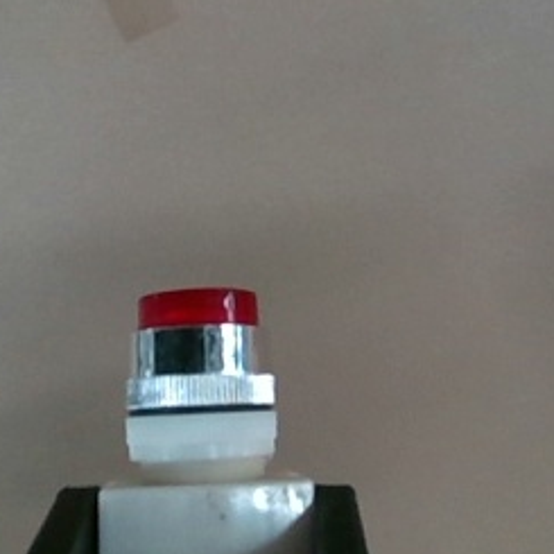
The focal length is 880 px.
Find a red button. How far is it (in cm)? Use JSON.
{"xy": [188, 306], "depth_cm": 16.3}
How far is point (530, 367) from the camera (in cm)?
33.1
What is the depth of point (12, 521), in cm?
36.8
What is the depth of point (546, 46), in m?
0.312
